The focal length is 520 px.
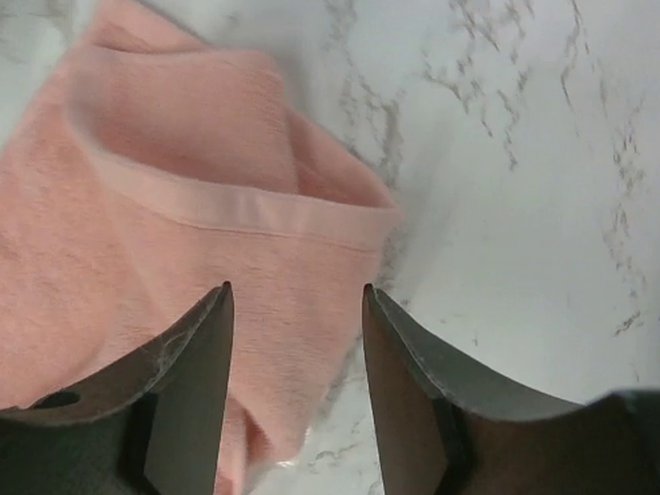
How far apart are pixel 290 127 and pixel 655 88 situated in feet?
0.48

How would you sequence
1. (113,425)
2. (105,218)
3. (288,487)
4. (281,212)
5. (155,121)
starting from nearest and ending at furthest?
(113,425) < (281,212) < (155,121) < (105,218) < (288,487)

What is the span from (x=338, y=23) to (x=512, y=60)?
2.80 inches

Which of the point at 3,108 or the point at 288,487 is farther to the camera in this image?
the point at 288,487

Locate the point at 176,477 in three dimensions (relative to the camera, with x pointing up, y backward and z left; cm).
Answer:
(-3.7, -8.4, 2.5)

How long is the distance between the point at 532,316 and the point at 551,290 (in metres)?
0.01

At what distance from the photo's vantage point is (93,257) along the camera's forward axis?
230mm

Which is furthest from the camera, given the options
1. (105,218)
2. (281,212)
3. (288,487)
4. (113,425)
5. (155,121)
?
(288,487)

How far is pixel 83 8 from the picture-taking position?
0.21 meters

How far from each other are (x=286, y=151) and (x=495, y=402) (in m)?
0.15

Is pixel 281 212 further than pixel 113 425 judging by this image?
Yes

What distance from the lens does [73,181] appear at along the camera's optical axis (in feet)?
0.73

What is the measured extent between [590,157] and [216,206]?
0.15 meters

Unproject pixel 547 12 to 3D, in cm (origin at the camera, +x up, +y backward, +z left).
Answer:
(9.2, -20.3, -8.5)

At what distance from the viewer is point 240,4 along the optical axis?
8.11 inches

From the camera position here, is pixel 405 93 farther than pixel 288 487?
No

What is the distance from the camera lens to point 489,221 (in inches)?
8.71

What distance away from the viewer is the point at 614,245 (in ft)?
0.73

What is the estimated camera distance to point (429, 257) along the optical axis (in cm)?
22.5

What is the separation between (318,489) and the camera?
9.87 inches

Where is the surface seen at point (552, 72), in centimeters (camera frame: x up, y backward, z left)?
(7.0, -20.8, -8.8)

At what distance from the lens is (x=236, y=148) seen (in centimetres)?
20.1
